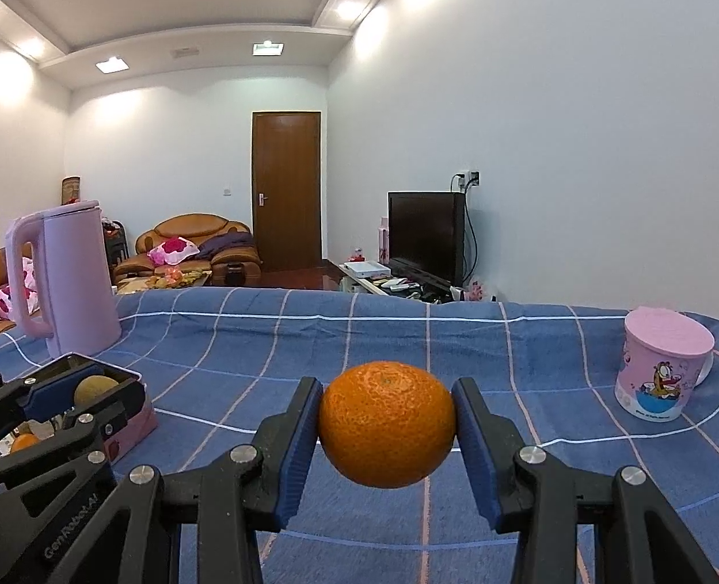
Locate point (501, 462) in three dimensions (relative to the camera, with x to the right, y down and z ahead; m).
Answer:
(0.032, 0.039, 0.069)

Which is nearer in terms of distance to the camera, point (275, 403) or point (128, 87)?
point (275, 403)

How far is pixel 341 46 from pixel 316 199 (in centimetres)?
199.5

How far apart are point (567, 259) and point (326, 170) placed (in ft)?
12.219

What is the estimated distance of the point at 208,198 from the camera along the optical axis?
393.7 cm

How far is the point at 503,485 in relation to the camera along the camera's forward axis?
0.064m

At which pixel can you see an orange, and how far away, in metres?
(387,424), 0.094 metres

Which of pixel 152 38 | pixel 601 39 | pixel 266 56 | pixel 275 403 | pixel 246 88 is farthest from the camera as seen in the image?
pixel 246 88

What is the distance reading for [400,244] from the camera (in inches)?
84.11

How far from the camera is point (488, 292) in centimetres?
158.2

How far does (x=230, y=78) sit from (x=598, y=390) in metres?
4.799

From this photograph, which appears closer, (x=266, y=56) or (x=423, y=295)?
(x=423, y=295)

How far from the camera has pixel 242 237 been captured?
3549 mm

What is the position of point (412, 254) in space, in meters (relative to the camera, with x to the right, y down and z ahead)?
(0.303, -0.218, 2.009)

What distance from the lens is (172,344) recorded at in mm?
429

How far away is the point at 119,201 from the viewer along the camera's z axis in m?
3.532

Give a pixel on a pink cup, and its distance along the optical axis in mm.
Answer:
[662,364], 217 mm

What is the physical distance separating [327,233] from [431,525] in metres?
4.401

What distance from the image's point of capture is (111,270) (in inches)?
117.83
